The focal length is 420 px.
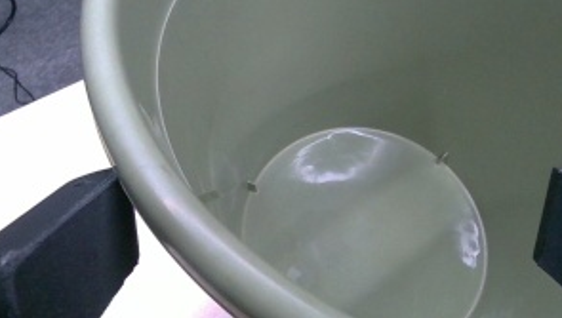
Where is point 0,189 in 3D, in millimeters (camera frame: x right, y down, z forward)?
(-196, 21, 297)

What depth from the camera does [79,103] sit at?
335 millimetres

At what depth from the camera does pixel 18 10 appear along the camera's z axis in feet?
4.534

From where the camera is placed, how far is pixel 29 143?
1.040ft

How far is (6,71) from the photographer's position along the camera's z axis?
1.247 meters

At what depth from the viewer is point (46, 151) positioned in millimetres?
313

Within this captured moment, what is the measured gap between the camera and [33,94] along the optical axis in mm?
1206

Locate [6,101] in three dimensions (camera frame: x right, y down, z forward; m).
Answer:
(-0.772, -0.162, 1.193)

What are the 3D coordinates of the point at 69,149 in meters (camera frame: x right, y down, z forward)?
(-0.157, -0.007, 0.314)

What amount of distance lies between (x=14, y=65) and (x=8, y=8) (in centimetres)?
26.9

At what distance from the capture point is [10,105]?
1186mm

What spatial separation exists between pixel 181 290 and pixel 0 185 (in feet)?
0.508

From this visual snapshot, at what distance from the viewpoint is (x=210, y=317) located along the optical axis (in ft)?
0.829

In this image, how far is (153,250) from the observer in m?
0.273

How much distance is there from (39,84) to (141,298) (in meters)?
1.184
